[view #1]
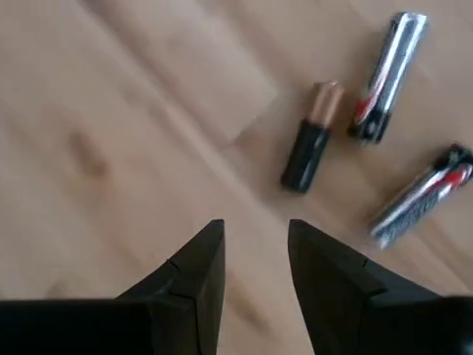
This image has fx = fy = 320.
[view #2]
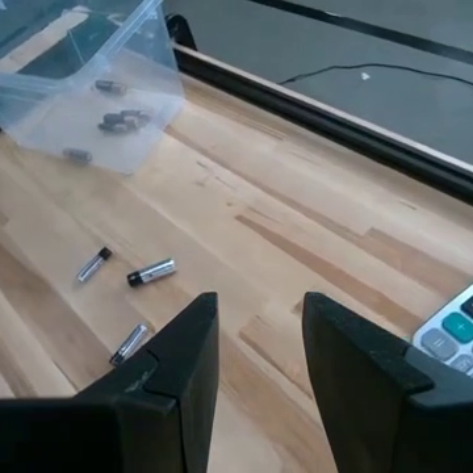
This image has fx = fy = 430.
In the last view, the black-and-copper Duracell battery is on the left.
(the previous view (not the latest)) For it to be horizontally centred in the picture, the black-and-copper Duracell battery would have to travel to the left.
